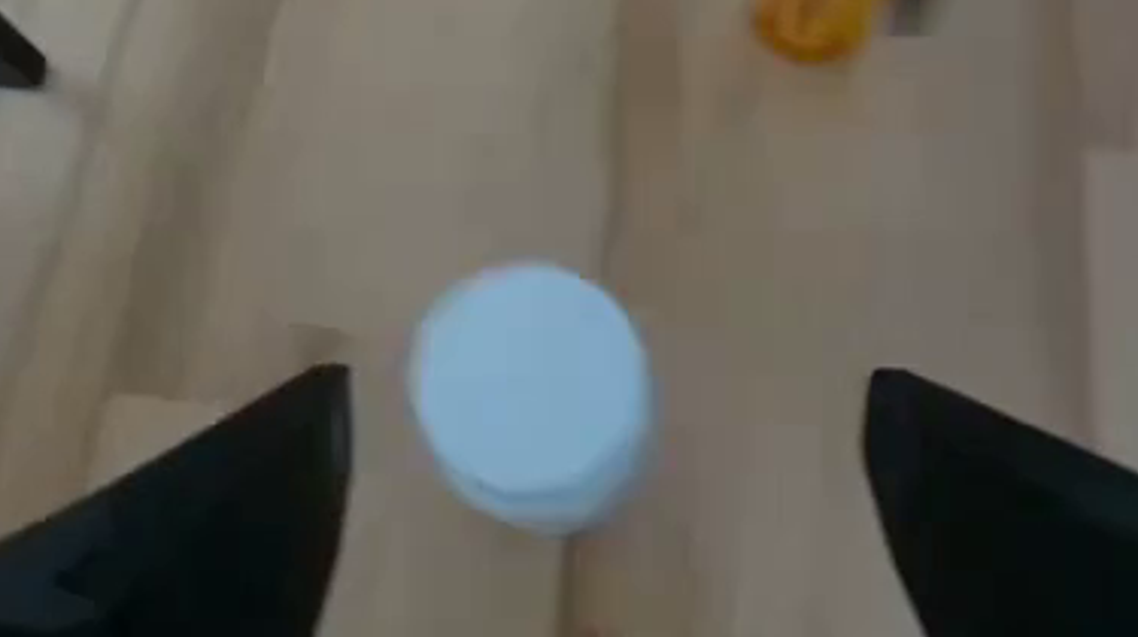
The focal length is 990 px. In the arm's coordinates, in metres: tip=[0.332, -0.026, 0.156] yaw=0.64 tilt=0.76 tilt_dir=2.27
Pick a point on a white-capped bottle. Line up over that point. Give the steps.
White-capped bottle: pixel (529, 392)
Going straight down, the gripper lands at: (617, 567)
Gap right in the image ≈ -0.015 m
Gap up in the image ≈ 0.023 m
Image right, in the arm's axes = (cos(yaw), sin(yaw)) = (cos(0.64), sin(0.64)) = (0.802, 0.597)
Image up, in the arm's axes = (-sin(yaw), cos(yaw)) = (-0.597, 0.802)
Move = gap right × image right + gap up × image up = -0.015 × (0.802, 0.597) + 0.023 × (-0.597, 0.802) = (-0.026, 0.009) m
New position = tip + move = (0.332, -0.026) + (-0.026, 0.009) = (0.306, -0.017) m
Length of the move = √((-0.026)² + 0.009²) = 0.028 m
Lined up to begin with (within 0.02 m)? 0.028 ≥ 0.02, so no
